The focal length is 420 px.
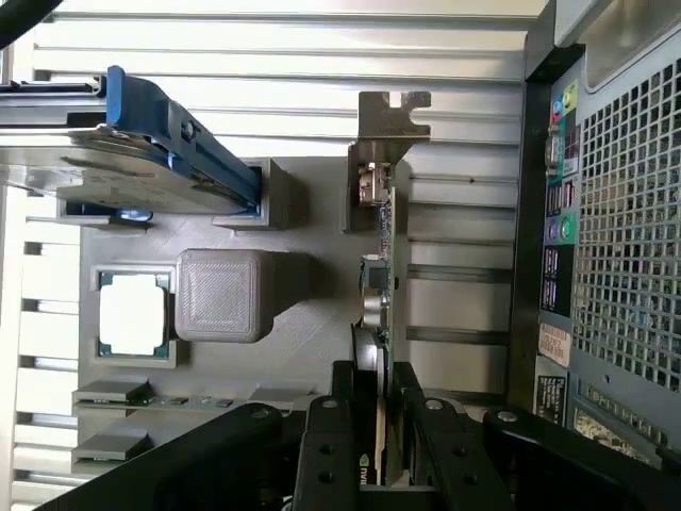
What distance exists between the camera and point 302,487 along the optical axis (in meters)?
0.07

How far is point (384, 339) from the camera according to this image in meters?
0.15

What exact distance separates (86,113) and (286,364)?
187 millimetres

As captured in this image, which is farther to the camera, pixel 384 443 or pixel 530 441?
pixel 384 443

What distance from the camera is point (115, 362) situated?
26.5 centimetres

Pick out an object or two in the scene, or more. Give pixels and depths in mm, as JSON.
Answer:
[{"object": "gpu", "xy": [382, 266], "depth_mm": 160}]

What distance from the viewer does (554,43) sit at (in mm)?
207

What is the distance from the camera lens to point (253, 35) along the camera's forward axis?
27.9 cm

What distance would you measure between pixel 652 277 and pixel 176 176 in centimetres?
17.6

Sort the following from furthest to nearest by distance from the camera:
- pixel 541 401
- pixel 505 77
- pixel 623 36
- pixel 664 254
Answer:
pixel 505 77
pixel 541 401
pixel 623 36
pixel 664 254

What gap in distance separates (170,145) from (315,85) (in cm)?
16.7

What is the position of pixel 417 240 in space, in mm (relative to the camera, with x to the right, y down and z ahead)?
(50, -13, 270)

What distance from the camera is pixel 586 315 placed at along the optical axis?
7.48 inches

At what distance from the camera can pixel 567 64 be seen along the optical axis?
0.723ft

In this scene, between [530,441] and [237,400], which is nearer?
[530,441]

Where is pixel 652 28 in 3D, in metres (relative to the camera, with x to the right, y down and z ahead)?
(0.145, -0.107, 0.192)

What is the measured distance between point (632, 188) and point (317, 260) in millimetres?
167

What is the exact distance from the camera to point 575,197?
208 millimetres
